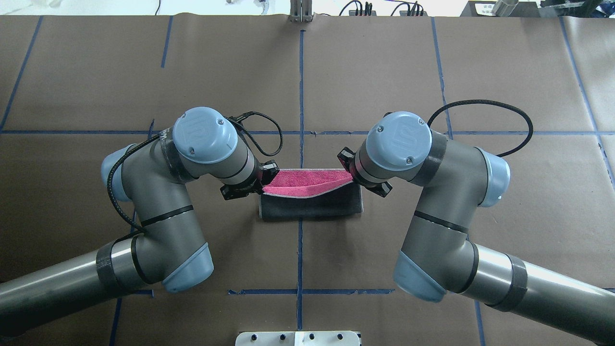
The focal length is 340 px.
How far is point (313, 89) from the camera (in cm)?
94.4
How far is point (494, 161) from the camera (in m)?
0.448
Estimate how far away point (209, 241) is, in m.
0.795
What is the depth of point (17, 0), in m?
1.181
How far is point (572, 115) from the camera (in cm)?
92.6
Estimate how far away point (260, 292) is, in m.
0.756
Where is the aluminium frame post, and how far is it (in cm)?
(301, 10), 99.2 cm
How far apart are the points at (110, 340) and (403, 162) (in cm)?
71.7
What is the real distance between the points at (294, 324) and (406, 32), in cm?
87.1
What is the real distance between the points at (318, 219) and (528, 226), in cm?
51.0
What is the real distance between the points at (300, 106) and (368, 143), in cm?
49.4
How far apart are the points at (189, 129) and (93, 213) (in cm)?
54.3
